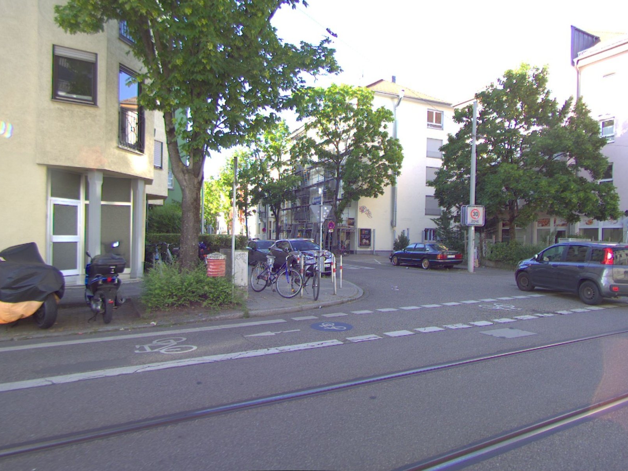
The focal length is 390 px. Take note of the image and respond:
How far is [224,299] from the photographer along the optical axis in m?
7.82

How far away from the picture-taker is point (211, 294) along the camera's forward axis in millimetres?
7716

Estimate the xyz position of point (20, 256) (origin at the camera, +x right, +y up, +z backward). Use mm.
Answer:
(-5093, -342, -6471)

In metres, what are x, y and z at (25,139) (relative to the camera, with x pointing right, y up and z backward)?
(-6.79, 2.17, -8.78)

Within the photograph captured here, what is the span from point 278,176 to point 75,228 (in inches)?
1437

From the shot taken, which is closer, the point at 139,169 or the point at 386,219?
the point at 139,169

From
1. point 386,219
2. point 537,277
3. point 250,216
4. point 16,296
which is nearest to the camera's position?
point 16,296

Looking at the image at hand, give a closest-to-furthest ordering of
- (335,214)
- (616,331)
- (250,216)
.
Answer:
(616,331), (335,214), (250,216)

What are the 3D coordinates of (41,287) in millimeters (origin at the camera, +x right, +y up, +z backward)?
(-4290, -782, -5877)

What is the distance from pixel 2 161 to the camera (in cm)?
857

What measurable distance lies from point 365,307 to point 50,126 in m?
8.35

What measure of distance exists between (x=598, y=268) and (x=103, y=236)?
534 inches

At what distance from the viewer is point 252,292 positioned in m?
9.29

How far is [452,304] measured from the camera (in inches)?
347

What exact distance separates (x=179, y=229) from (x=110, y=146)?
3.57 m

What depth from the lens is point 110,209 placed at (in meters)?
11.9

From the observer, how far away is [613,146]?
2459cm

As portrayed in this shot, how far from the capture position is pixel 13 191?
8.67 m

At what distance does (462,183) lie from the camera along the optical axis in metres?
24.1

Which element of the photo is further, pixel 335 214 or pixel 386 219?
pixel 386 219

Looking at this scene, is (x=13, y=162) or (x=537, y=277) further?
(x=537, y=277)

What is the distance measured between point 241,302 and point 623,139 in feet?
87.3

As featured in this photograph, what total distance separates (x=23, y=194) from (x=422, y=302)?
31.7ft
